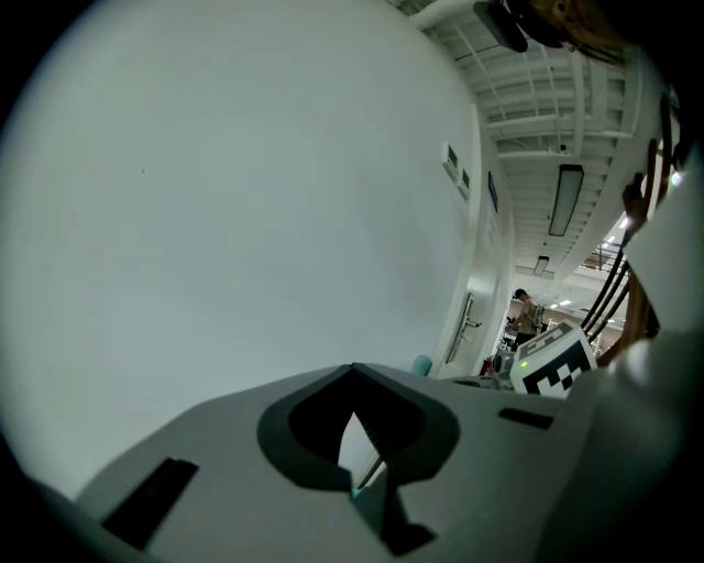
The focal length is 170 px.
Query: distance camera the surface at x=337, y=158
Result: 8.0 inches
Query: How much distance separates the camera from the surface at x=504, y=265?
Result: 56.2 inches
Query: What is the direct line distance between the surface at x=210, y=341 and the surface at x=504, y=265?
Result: 87.9 inches
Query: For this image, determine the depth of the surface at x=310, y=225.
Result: 8.0 inches
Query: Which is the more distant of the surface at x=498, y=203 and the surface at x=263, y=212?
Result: the surface at x=498, y=203
